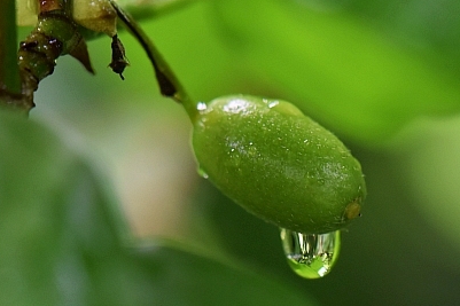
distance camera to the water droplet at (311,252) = 5 inches
